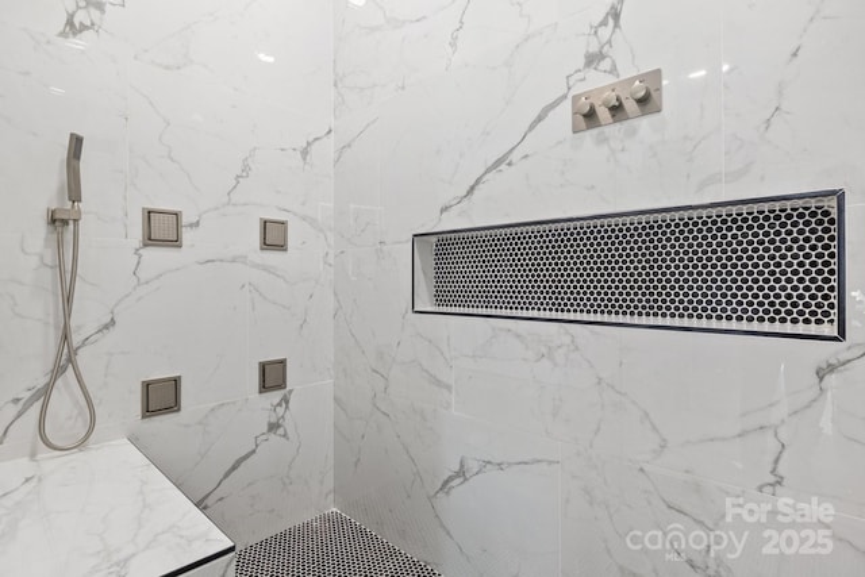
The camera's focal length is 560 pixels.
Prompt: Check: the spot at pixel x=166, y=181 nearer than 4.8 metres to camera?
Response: Yes.

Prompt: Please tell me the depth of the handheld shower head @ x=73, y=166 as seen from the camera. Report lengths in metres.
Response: 1.681 metres or so.

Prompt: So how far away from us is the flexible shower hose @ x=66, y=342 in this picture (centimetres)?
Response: It's 171.3 centimetres away.

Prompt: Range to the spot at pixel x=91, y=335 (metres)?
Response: Close to 1.800 metres.

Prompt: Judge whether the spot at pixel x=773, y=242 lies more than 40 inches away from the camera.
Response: Yes.

